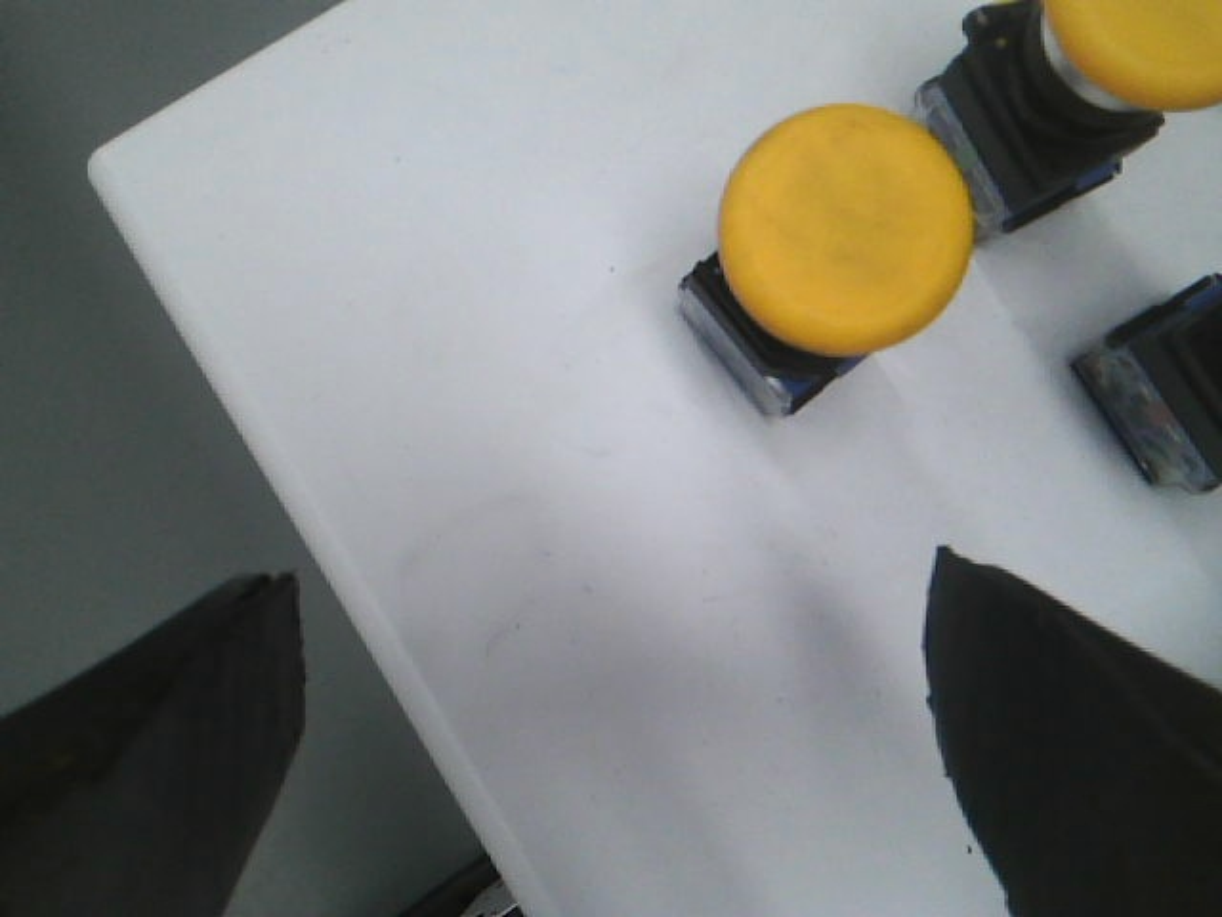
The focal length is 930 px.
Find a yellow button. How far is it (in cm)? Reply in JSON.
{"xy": [846, 205], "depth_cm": 14.0}
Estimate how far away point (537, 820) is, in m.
0.202
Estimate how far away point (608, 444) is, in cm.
21.1
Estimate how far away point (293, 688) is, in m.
0.104
